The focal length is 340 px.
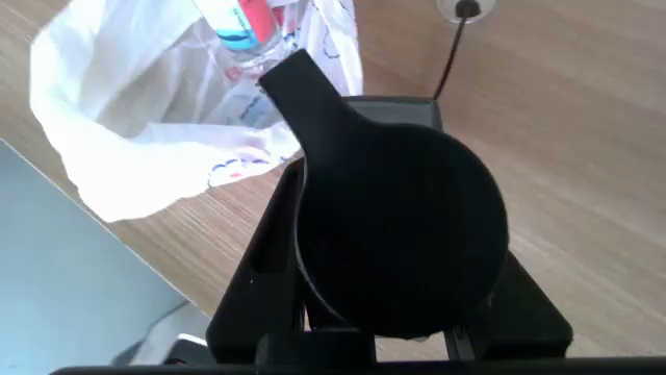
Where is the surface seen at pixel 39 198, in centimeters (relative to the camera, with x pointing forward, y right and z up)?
(121.4, -105.4, -5.6)

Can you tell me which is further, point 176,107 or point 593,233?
point 176,107

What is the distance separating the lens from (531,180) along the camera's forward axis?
0.300 meters

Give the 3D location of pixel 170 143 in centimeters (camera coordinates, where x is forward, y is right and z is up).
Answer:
(28.2, -13.4, 3.3)

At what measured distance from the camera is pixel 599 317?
261mm

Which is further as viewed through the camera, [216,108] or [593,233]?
[216,108]

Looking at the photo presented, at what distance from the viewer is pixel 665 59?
32.4 centimetres

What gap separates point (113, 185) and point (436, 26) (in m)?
0.352

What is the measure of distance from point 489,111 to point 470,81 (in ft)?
0.123

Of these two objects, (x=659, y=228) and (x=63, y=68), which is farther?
(x=63, y=68)

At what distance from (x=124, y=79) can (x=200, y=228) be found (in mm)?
195

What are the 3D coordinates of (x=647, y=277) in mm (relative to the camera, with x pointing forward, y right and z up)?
(266, 250, -75)

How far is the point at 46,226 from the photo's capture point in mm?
1176

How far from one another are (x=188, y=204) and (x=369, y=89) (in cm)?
21.3

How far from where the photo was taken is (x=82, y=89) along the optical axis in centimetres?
36.1

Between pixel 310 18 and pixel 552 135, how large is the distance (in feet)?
0.808

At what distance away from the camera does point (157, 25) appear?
37.5 centimetres

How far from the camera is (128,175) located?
27.9cm

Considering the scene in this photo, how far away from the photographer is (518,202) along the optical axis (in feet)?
0.968

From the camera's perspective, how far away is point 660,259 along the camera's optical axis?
269 mm

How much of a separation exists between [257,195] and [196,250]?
0.077 m
